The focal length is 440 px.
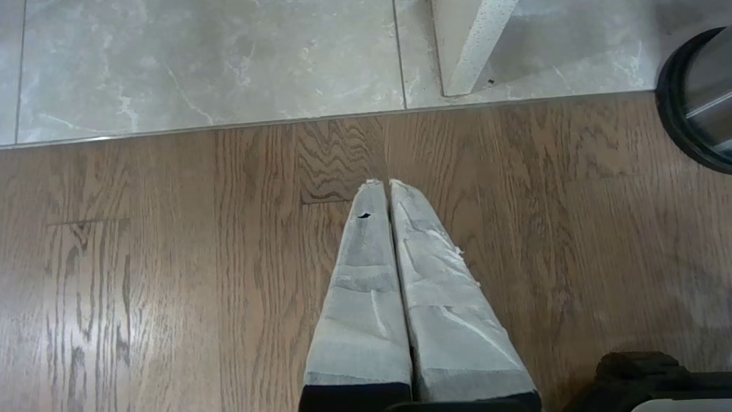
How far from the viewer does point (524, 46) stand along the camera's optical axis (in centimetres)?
71.2

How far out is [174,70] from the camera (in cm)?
70.1

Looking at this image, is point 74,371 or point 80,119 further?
point 80,119

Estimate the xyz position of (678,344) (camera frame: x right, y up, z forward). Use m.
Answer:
(0.437, -0.195, 0.621)

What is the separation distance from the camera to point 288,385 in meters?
0.602

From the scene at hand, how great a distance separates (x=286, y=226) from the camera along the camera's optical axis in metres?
0.649

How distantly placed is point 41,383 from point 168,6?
2.030 ft

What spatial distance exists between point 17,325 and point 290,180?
1.489 ft

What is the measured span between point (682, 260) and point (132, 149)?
839mm

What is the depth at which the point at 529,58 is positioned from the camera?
708 mm

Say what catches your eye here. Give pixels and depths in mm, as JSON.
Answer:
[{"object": "bin", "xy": [722, 104], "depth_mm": 616}]

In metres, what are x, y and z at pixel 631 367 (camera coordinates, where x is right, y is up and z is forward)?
(0.315, -0.192, 0.525)

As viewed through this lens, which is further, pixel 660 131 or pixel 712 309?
pixel 660 131

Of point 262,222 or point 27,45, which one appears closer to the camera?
point 262,222

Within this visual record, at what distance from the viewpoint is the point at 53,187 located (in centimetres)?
65.6

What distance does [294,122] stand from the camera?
2.243ft

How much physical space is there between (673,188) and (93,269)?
87.3 centimetres

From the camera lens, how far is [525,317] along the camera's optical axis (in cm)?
62.7
